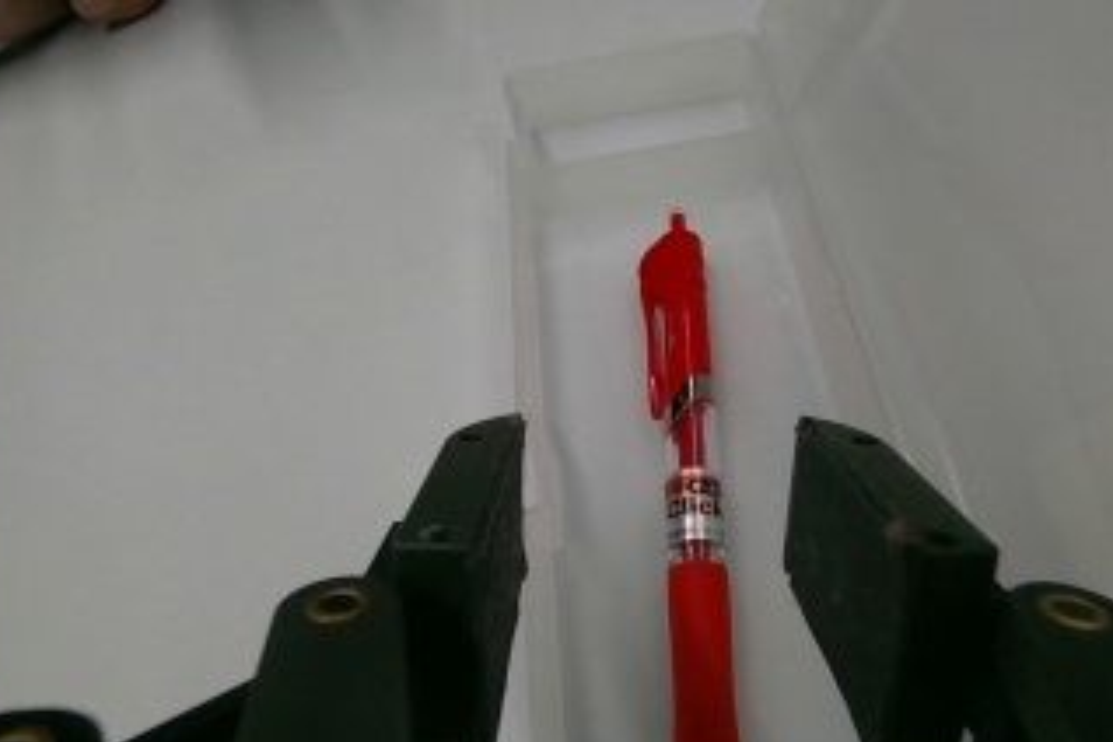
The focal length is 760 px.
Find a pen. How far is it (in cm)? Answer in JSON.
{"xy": [673, 288], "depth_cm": 18.0}
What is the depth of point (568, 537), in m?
0.16
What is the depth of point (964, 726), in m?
0.07
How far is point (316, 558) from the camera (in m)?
0.17
